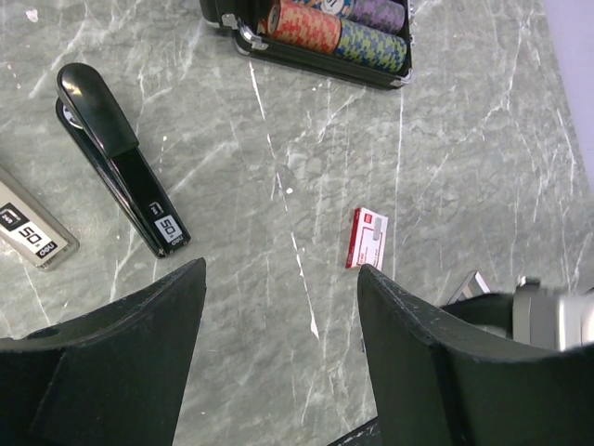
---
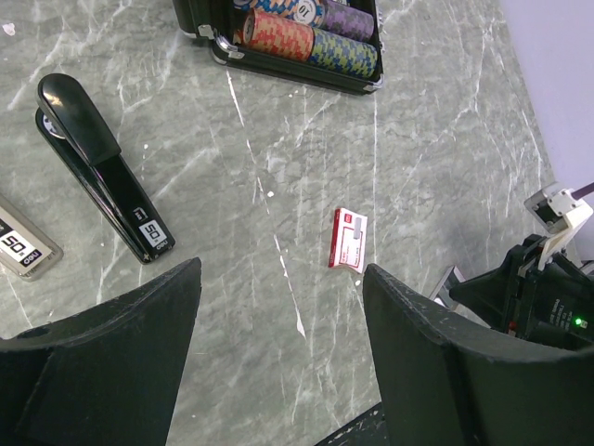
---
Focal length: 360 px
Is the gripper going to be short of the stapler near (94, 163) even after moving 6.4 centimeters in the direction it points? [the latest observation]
Yep
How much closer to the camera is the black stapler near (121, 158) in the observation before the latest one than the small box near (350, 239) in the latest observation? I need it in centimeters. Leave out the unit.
15.1
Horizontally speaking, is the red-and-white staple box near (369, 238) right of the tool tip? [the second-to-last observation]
Yep
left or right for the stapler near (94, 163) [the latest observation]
left
